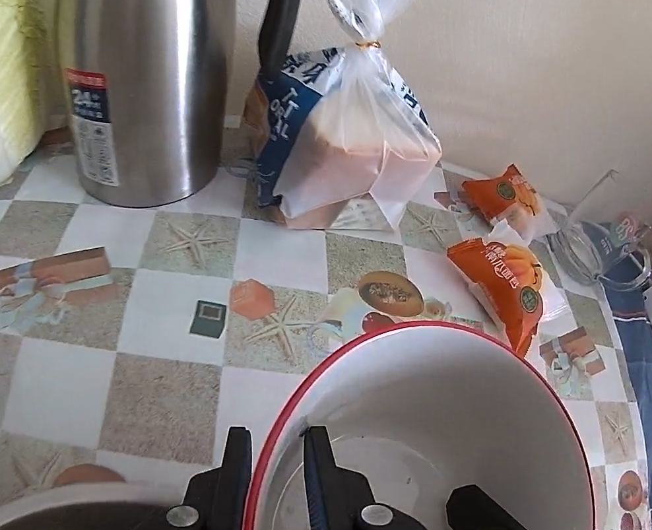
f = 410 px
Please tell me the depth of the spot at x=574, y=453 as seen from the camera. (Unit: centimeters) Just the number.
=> 11
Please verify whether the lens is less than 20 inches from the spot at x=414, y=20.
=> yep
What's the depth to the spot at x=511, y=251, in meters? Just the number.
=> 0.31
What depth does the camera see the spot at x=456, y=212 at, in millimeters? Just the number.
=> 391
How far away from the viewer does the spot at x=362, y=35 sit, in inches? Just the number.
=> 9
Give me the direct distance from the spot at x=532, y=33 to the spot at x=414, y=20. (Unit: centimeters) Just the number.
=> 12
